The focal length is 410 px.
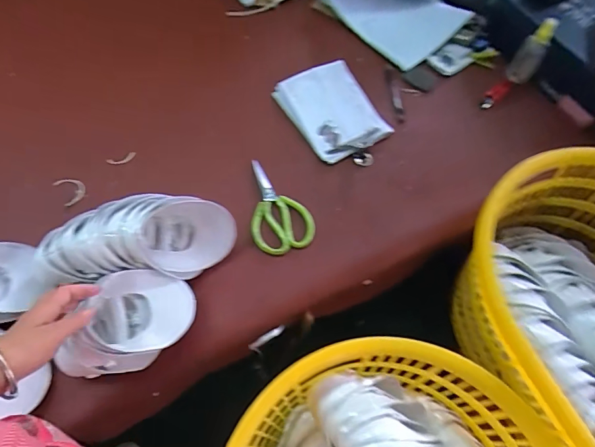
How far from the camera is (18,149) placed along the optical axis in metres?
1.27

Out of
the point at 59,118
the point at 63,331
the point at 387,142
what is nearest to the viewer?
the point at 63,331

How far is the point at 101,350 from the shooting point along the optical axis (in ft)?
1.82

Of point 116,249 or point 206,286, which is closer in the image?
point 116,249

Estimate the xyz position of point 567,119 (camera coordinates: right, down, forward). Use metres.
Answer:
(0.543, -0.210, 0.818)

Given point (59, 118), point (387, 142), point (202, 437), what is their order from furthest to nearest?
1. point (59, 118)
2. point (202, 437)
3. point (387, 142)

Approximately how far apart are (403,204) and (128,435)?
1.00 m

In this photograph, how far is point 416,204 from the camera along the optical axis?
0.73m

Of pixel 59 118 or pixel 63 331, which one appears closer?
pixel 63 331

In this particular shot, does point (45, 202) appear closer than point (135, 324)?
No

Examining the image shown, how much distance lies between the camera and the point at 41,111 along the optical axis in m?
1.26

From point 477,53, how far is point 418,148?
0.864 feet

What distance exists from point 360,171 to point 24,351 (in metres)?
0.57

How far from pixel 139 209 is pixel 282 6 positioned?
0.57 m

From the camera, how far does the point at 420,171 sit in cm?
76.8

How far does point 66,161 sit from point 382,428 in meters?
1.25

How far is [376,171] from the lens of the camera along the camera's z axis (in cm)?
75.7

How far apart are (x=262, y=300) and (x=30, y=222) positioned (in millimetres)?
1036

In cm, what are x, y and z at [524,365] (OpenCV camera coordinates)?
(33.0, 20.6, 59.1)

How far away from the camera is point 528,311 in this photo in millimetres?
639

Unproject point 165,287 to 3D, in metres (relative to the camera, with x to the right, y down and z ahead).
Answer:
(-0.204, 0.099, 0.629)

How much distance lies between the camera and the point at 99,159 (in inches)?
52.72

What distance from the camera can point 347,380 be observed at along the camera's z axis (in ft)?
1.94
